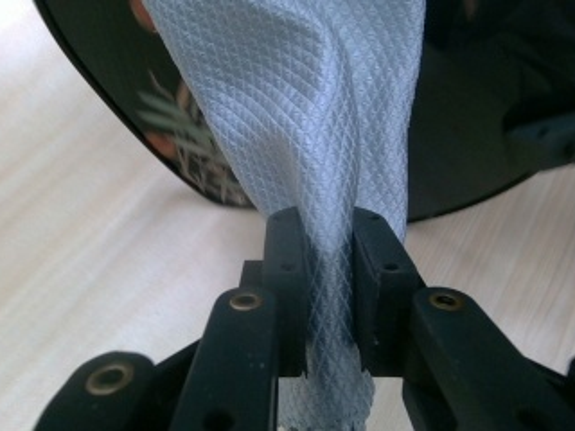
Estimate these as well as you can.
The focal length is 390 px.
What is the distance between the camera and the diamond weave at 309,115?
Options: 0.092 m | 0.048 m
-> 0.092 m
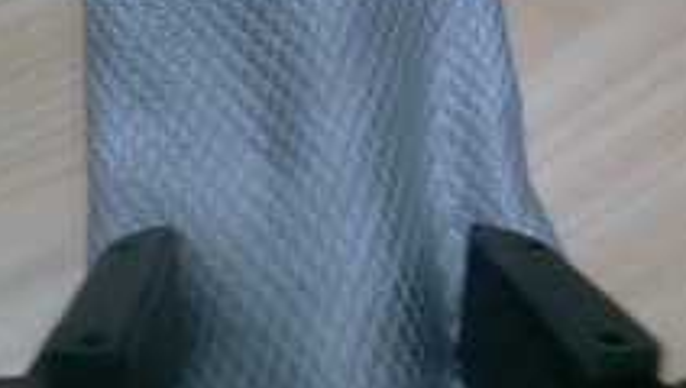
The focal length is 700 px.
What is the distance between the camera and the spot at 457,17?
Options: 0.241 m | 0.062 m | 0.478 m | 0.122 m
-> 0.122 m
